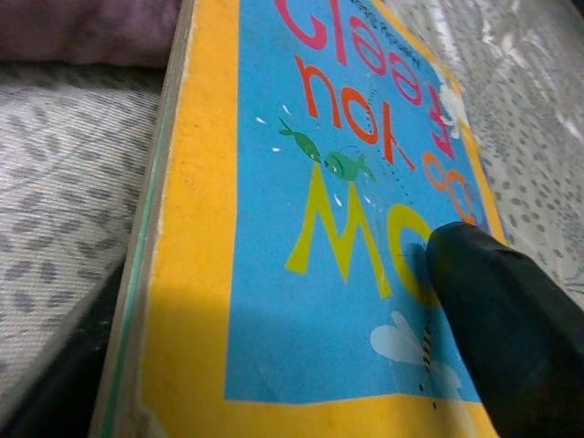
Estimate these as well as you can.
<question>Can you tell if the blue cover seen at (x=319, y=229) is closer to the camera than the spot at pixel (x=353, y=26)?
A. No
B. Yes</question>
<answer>B</answer>
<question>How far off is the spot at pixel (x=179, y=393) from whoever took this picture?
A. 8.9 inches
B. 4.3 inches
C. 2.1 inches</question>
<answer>C</answer>
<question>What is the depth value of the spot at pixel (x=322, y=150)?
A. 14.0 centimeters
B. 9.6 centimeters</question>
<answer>B</answer>
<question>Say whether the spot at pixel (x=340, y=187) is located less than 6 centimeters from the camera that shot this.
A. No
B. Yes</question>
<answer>A</answer>
